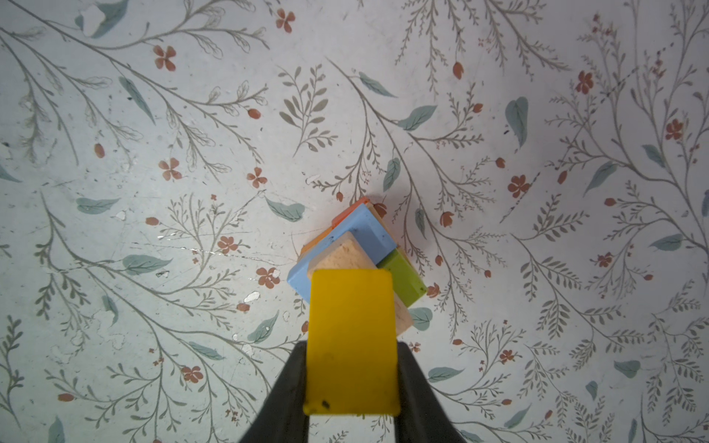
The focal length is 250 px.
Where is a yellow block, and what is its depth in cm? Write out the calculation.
Pixel: (350, 359)
Opposite edges: (308, 342), (396, 342)
Apparent span = 396 − 308 = 88 px
Real span ≈ 2.9 cm
Depth = focal length × real span / apparent span = 250 × 2.9 / 88 = 8.2 cm
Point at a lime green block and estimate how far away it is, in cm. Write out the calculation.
Pixel: (410, 288)
Opposite edges: (386, 256), (418, 298)
Apparent span = √((418 − 386)² + (298 − 256)²) = 53 px
Real span ≈ 3.2 cm
Depth = focal length × real span / apparent span = 250 × 3.2 / 53 = 15.1 cm
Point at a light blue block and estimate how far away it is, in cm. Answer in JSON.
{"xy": [372, 237], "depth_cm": 13.9}
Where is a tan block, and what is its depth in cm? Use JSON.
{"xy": [343, 256], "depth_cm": 12.4}
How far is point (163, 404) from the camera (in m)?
0.195
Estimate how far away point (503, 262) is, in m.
0.202
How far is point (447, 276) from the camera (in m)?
0.199
